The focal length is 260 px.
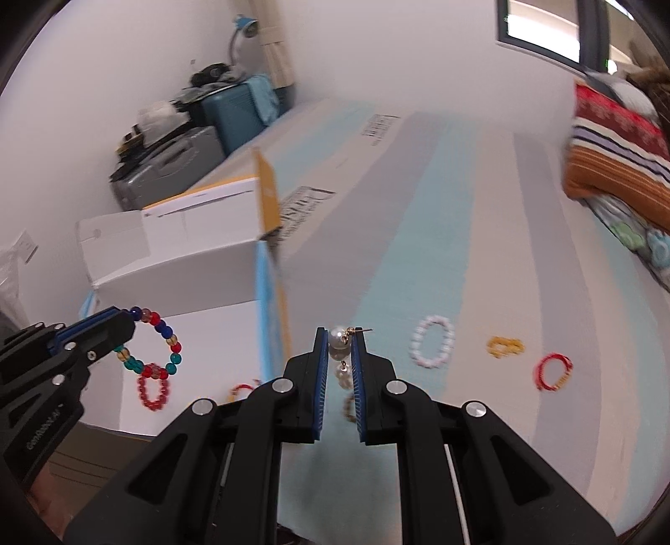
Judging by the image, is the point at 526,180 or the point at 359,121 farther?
the point at 359,121

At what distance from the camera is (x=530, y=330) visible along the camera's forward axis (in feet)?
1.024

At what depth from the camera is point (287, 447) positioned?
0.825ft

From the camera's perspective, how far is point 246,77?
860 mm

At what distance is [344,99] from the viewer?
102.6cm

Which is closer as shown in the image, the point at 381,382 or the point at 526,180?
the point at 381,382

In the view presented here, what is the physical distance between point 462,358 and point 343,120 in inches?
36.93

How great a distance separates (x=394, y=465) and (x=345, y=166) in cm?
69.5

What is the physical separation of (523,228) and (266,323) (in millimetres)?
561

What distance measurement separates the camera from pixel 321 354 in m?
0.098

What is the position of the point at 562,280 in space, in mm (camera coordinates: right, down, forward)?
(430, 14, 367)

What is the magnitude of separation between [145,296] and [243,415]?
39.3cm

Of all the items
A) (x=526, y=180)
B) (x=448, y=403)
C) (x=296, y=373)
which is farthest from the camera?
(x=526, y=180)

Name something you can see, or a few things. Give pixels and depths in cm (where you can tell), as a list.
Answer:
- pearl drop earring [337, 338]: 11.8 cm
- red cord bracelet [553, 371]
- red bead bracelet [153, 388]
- white bead bracelet [432, 348]

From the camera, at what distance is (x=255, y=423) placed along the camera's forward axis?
0.060 metres

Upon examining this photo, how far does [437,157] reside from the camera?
0.690 metres

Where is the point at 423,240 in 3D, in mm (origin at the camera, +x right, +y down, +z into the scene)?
(153, -62, 462)

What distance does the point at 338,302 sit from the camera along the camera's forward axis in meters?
0.381
